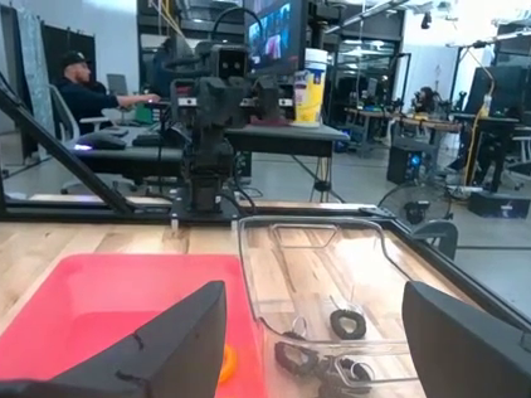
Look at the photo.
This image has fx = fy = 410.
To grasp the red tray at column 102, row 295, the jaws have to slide left.
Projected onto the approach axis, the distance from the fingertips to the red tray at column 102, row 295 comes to two hundred ninety-three millimetres.
